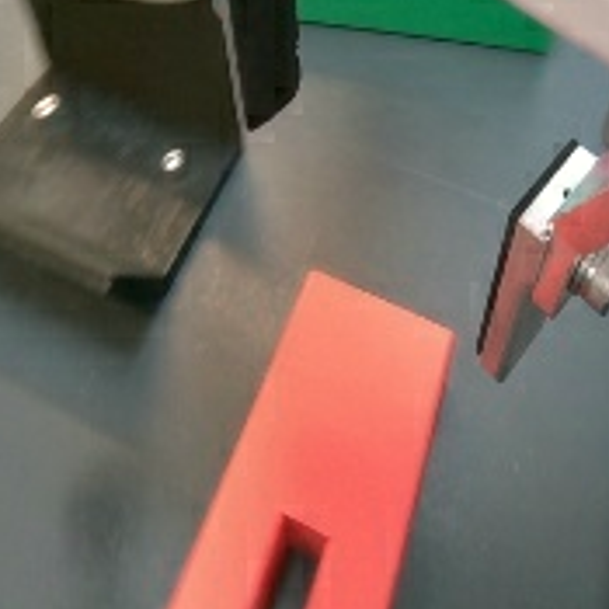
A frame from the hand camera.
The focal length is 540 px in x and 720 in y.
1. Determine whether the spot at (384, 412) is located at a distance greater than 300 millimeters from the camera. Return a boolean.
False
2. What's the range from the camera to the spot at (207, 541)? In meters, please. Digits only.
0.177
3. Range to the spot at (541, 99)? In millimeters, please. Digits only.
312
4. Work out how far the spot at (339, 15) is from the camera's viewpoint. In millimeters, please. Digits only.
338
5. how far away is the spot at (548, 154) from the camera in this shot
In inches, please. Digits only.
11.4
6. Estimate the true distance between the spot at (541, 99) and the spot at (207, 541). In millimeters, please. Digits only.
264
